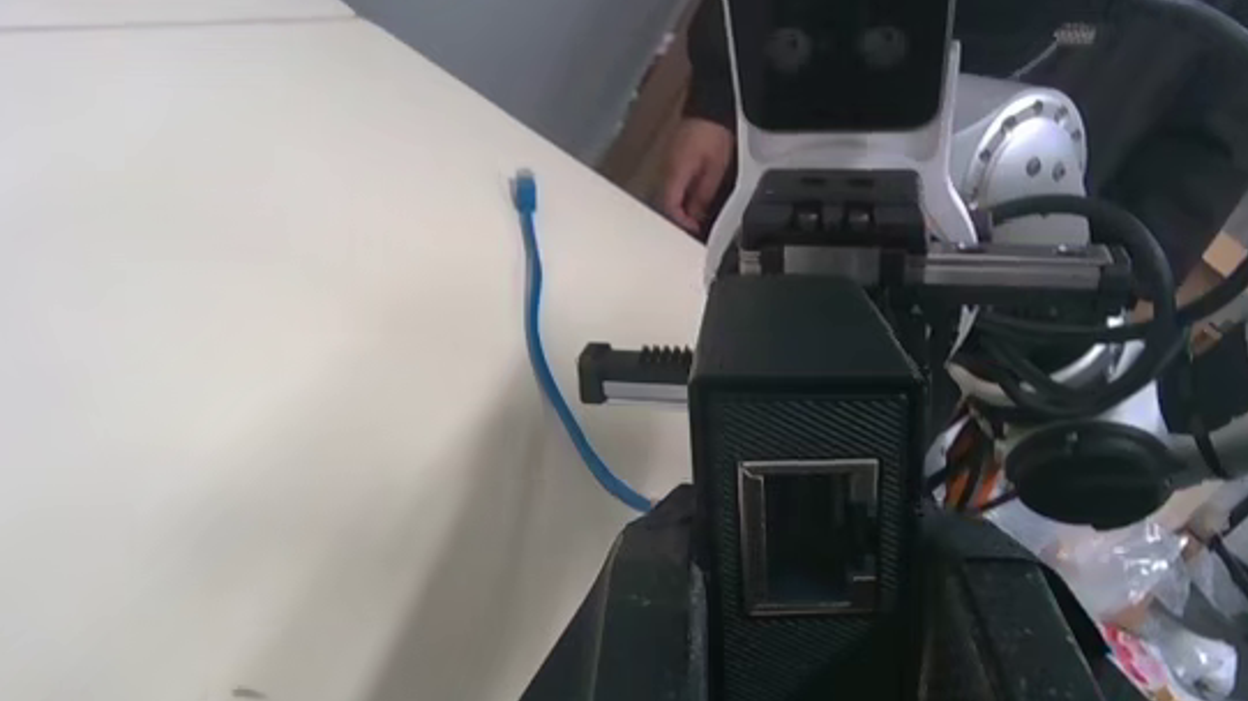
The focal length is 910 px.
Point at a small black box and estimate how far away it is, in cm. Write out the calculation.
Position in the image: (803, 390)
Edges: (709, 597), (912, 597)
Apparent size = 912 - 709 = 203 px
Actual size ~ 1.8 cm
Distance from the camera = focal length * actual size / apparent size = 910 * 1.8 / 203 = 8.1 cm
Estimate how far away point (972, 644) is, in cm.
6.9
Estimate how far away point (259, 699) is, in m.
0.218
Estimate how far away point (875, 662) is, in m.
0.081
